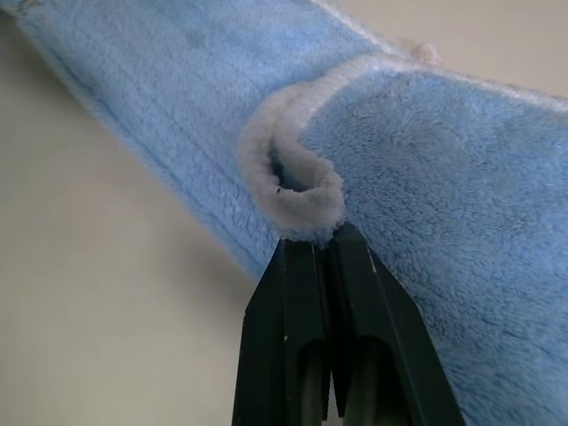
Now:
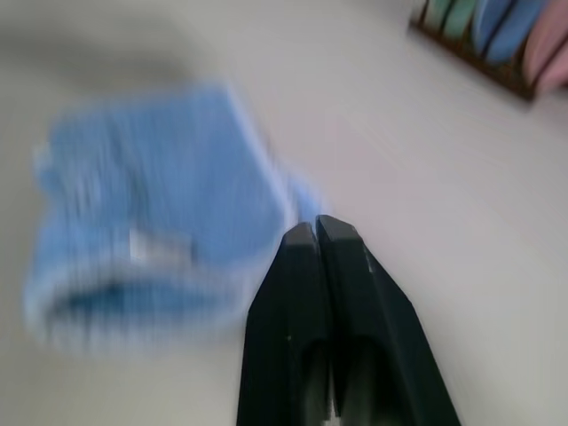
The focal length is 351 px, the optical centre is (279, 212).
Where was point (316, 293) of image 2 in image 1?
on the gripper
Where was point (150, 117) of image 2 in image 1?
out of view
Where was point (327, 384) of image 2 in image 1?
on the gripper
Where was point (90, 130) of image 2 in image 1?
out of view
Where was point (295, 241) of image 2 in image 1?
on the gripper
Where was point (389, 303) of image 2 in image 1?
on the gripper
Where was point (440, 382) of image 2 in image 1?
on the gripper
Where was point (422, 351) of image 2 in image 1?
on the gripper
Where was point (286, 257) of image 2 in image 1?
on the gripper
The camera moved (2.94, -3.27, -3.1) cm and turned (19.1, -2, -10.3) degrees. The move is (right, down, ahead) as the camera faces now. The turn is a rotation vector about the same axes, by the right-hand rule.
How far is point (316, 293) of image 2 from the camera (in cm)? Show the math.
Same point in image 1: it moves with the camera, so can't triangulate
Estimated depth ≈ 6.5 cm
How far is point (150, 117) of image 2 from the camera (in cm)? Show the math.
Same point in image 1: out of view, so can't triangulate
Estimated depth ≈ 23.6 cm
